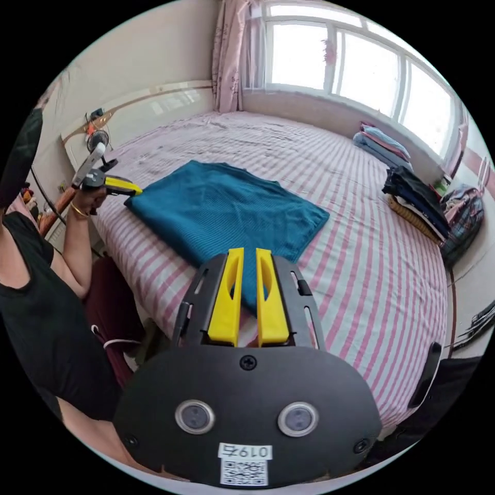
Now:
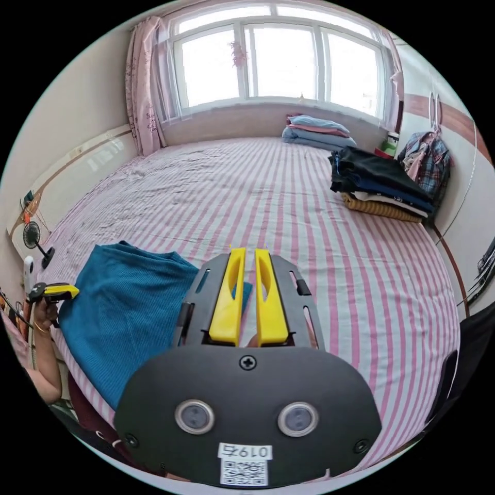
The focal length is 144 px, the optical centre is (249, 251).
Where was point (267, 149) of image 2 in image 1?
[340, 144]
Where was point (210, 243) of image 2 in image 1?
[301, 186]
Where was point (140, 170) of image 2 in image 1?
[220, 123]
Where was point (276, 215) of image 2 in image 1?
[343, 188]
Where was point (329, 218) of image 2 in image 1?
[376, 206]
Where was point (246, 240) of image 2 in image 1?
[324, 193]
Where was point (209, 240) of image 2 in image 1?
[299, 184]
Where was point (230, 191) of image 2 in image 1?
[311, 163]
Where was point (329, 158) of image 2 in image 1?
[387, 170]
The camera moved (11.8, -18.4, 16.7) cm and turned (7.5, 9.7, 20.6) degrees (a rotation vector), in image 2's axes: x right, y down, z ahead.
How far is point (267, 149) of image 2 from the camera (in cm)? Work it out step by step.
Match in image 1: (340, 144)
Lens distortion: too large to triangulate
Depth: about 89.0 cm
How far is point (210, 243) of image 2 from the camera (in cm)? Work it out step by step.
Match in image 1: (301, 186)
Lens distortion: too large to triangulate
Depth: about 35.3 cm
